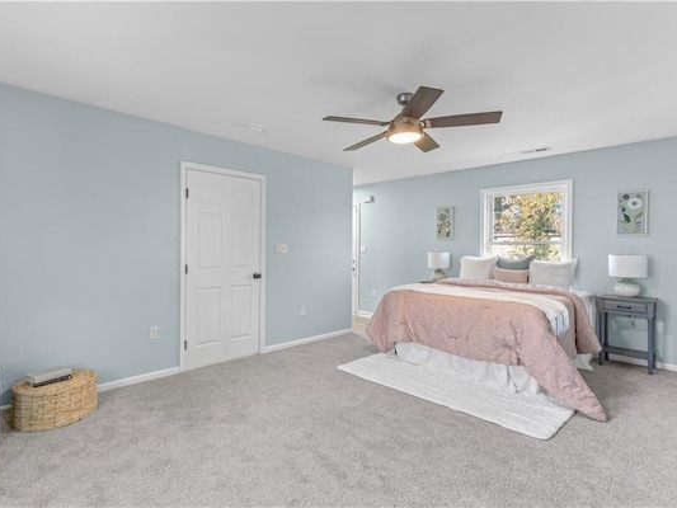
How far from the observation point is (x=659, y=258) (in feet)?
13.6

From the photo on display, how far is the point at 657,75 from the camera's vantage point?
104 inches

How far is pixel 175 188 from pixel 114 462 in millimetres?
2372

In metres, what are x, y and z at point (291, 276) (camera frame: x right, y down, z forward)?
(-0.60, 0.28, 4.67)

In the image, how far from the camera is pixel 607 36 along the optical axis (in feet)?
7.04

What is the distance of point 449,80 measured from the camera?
8.70 feet

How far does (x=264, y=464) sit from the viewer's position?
2131mm

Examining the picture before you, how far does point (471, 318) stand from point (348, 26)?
2561 millimetres

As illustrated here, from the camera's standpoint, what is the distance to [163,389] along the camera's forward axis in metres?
3.16

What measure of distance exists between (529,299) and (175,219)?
3.36 meters

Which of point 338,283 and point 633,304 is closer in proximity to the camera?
point 633,304

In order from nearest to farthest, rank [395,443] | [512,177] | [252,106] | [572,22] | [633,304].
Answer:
[572,22], [395,443], [252,106], [633,304], [512,177]

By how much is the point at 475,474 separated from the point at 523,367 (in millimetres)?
1329

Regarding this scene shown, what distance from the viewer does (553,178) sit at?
16.0 feet

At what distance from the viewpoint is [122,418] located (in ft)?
8.50

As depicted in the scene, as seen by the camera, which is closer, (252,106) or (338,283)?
(252,106)

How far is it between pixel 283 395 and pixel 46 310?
6.49ft

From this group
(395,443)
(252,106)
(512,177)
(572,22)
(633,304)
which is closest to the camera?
(572,22)

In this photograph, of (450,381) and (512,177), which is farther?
(512,177)

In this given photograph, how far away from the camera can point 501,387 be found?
10.9 ft

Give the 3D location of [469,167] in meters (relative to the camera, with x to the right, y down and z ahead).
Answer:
(1.82, -1.23, 5.46)

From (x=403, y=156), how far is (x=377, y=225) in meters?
1.99

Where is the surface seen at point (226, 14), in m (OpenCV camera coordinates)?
(-0.57, -1.20, 1.86)
